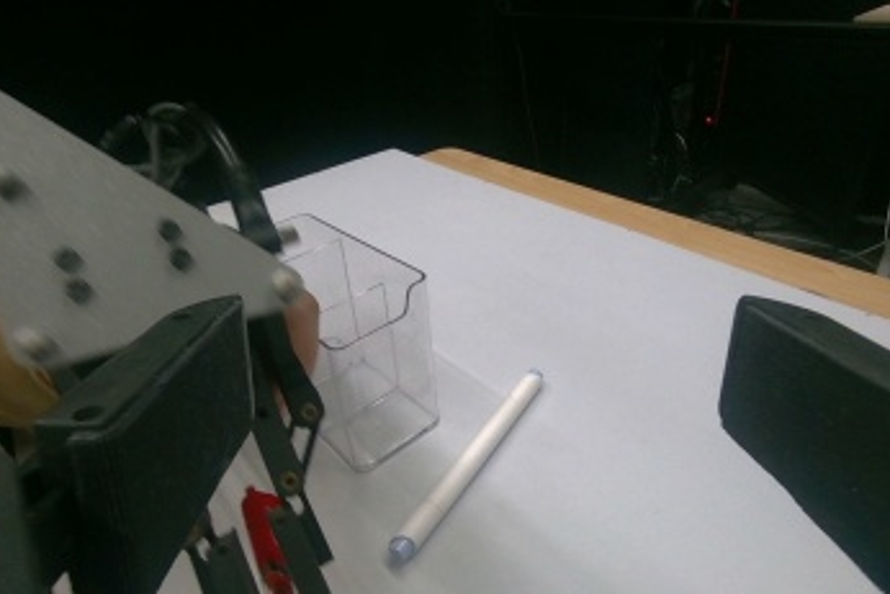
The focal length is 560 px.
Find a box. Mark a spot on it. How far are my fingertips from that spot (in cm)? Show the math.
Where the fingertips would meet: at (470, 317), depth: about 11.2 cm
Box: at (371, 376), depth: about 28.2 cm
Forward = object depth - fingertip depth = 28.2 - 11.2 = 17.0 cm
Right of the fingertips: about -3.6 cm
Down from the fingertips: about 4.0 cm
Total distance = sqrt(forward^2 + right^2 + down^2) = sqrt(17.0^2 + (-3.6)^2 + 4.0^2) = 17.8 cm
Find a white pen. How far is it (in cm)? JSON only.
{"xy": [417, 528], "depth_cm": 26.3}
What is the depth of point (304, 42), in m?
1.260
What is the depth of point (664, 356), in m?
0.373
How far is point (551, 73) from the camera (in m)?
1.722
